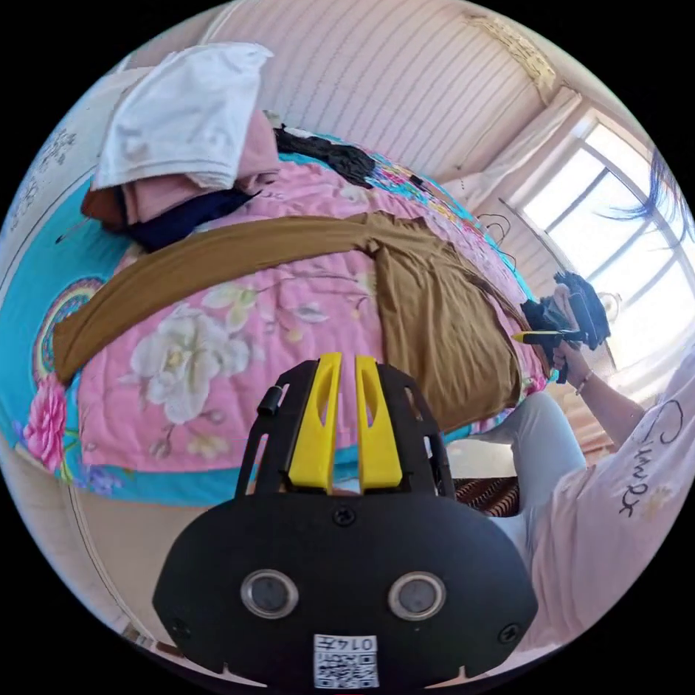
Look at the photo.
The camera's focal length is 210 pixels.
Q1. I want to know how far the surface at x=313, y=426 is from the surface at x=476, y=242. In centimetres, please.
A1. 135.9 centimetres

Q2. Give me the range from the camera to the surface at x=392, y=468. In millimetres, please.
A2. 61 millimetres

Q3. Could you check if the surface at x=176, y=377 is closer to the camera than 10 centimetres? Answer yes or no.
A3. No

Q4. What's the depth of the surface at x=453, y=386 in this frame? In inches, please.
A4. 13.9 inches

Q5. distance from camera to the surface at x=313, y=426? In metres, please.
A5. 0.077 metres

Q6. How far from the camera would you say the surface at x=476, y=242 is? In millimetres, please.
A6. 985 millimetres

